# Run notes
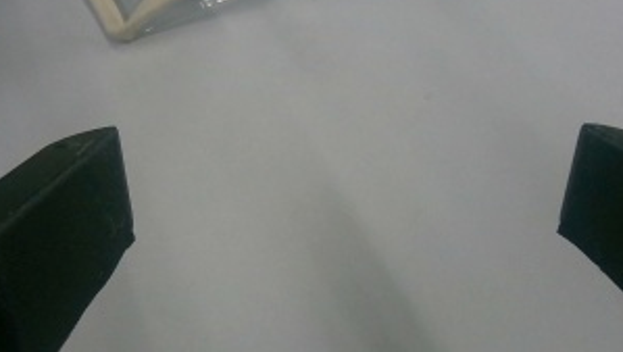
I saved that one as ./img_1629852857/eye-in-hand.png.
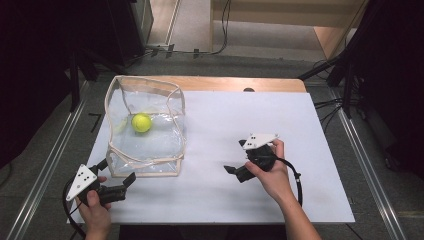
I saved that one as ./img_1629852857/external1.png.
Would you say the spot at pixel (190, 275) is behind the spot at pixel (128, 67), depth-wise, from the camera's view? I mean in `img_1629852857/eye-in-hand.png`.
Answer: No
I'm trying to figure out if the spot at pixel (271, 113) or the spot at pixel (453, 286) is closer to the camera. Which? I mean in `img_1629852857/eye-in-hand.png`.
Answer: spot at pixel (453, 286)
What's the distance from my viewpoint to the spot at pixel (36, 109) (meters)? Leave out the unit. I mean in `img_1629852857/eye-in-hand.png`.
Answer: 0.213
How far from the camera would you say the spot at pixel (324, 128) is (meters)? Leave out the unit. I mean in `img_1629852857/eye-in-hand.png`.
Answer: 0.204
